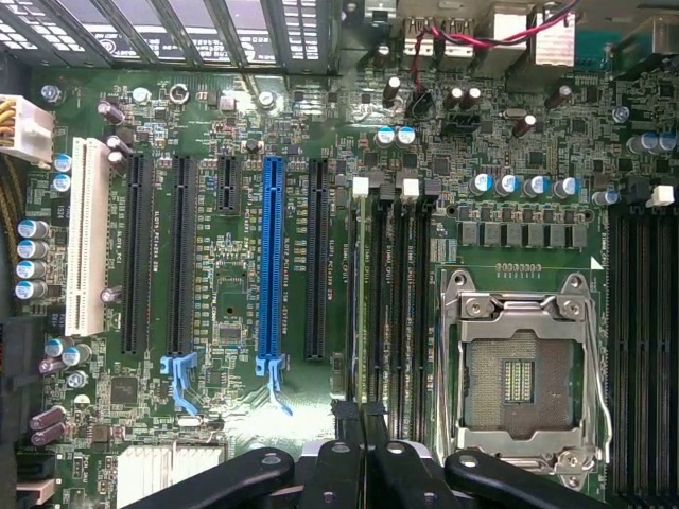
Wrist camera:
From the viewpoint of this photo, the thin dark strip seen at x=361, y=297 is 19.1 centimeters away.
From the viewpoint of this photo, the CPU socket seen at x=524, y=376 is 19.7 centimeters away.
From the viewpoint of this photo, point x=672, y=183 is 20.1 centimeters away.
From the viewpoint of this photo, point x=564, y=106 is 20.4 centimeters away.
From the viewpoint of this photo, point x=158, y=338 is 19.4 centimeters away.
